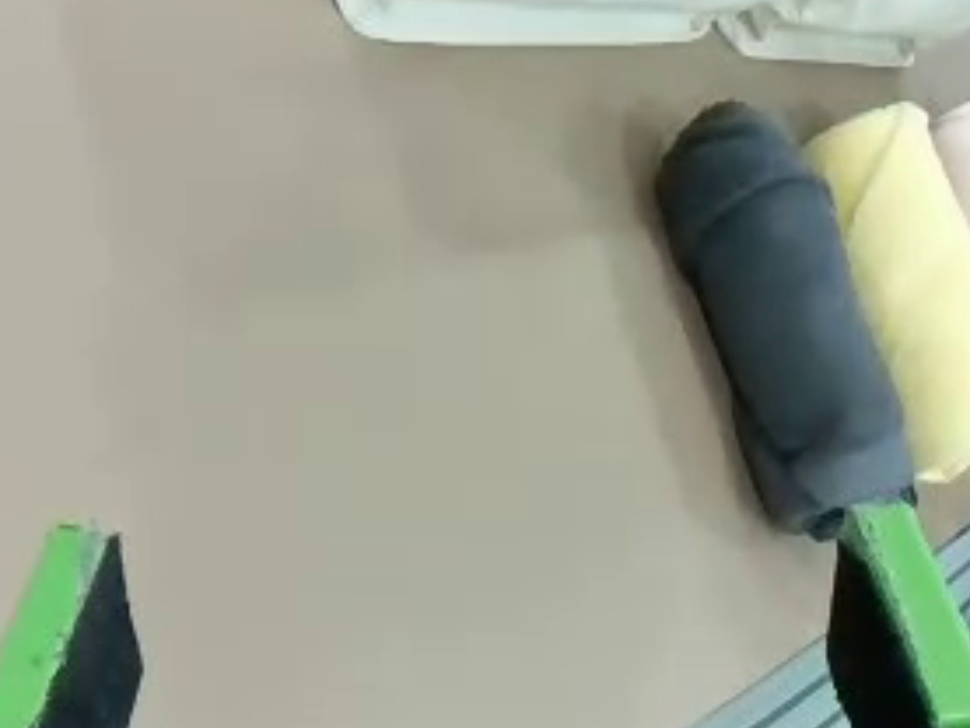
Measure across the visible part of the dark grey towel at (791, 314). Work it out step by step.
Physical span ≈ 7.0 cm
Edges: (715, 342), (853, 293)
Apparent span = sqrt((853 - 715)^2 + (342 - 293)^2) = 146 px
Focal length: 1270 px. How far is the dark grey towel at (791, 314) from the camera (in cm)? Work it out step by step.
Distance = focal length * physical span / apparent span = 1270 * 7.0 / 146 = 60.9 cm
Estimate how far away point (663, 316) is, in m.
0.588
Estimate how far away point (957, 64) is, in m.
1.025
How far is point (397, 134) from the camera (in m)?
0.506
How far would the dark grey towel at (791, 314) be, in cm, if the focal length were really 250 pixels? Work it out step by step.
Distance = focal length * physical span / apparent span = 250 * 7.0 / 146 = 12.0 cm
